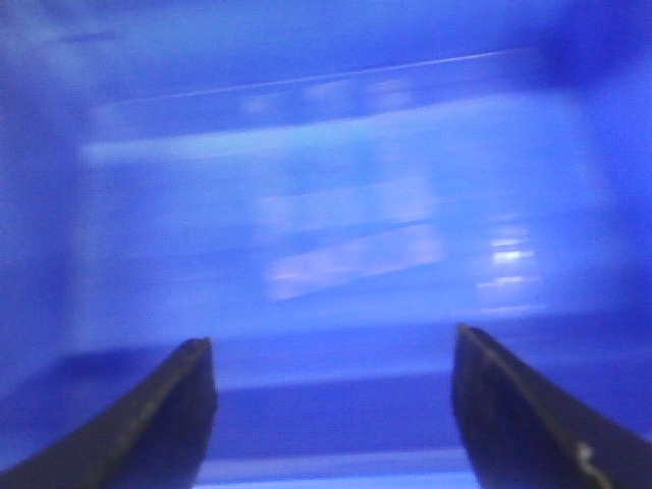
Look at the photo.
<question>Pixel (x=598, y=141) is less than 260 millimeters from camera, true? Answer yes or no.</question>
<answer>No</answer>
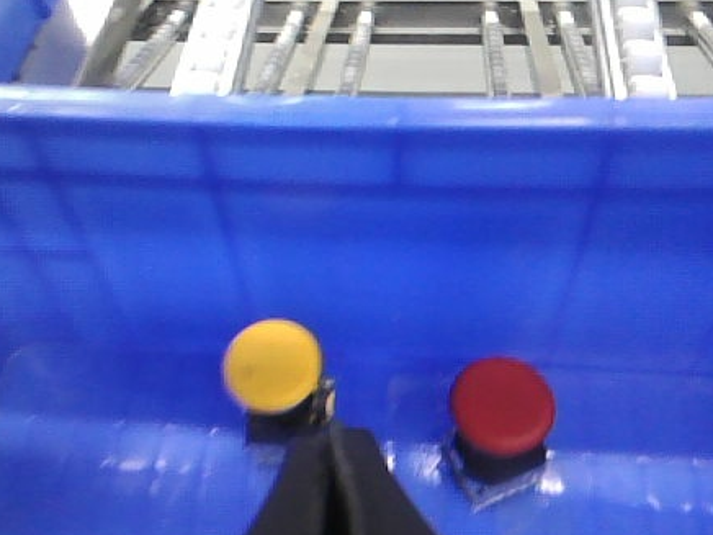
<question>Pixel (x=555, y=324) is less than 150 millimeters from camera, true? Answer yes or no.</question>
<answer>No</answer>
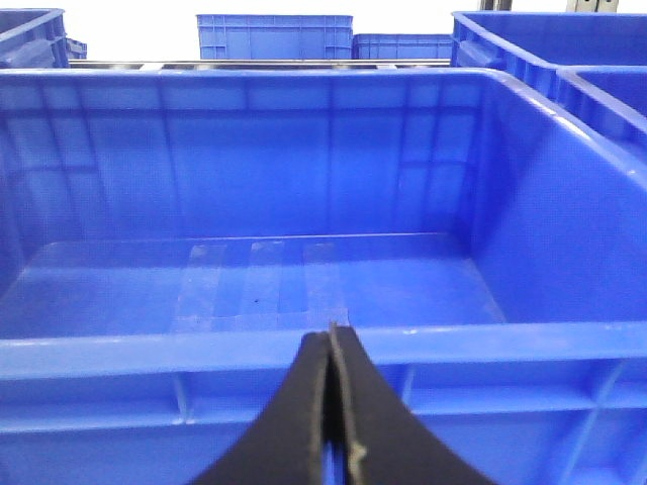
<question>Pixel (x=441, y=451) is less than 200 millimeters from camera, true? Answer yes or no.</question>
<answer>Yes</answer>
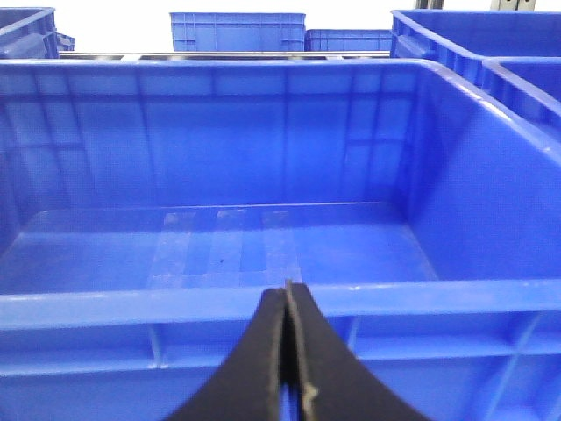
<question>Pixel (x=222, y=346) is less than 360 millimeters from camera, true? Answer yes or no.</question>
<answer>Yes</answer>
